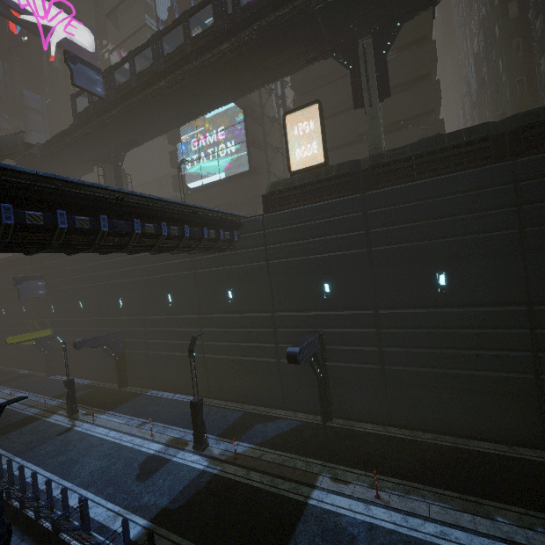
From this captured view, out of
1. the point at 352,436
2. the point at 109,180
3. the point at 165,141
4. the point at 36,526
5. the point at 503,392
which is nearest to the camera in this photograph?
the point at 36,526

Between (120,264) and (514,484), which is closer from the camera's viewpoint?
(514,484)

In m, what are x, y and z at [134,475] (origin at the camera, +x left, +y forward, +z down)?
(6.25, 12.88, 9.21)

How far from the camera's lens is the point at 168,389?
22.2 m

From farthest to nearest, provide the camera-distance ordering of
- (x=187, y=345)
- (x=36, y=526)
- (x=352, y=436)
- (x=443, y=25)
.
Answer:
(x=443, y=25) → (x=187, y=345) → (x=352, y=436) → (x=36, y=526)

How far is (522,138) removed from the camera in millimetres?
11466

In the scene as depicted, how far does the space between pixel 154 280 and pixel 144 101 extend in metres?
14.5

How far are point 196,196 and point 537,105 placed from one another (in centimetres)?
3192

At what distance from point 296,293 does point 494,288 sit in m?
9.27

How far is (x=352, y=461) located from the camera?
12178mm

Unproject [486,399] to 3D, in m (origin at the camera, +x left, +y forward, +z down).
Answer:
(-9.46, 12.41, 5.62)

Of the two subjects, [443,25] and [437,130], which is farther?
[443,25]

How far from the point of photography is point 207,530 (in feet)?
31.6

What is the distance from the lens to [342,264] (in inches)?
586

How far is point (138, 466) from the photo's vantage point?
13472mm

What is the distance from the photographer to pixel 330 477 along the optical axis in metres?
11.4

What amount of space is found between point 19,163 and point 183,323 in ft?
95.9

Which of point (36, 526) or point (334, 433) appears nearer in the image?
point (36, 526)

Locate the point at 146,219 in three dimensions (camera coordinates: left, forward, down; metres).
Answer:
(5.38, 12.00, -2.27)

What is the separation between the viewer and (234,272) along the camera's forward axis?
59.9 feet

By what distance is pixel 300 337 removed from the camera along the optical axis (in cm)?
1630

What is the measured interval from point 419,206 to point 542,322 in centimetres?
669

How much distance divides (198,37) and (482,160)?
19587mm
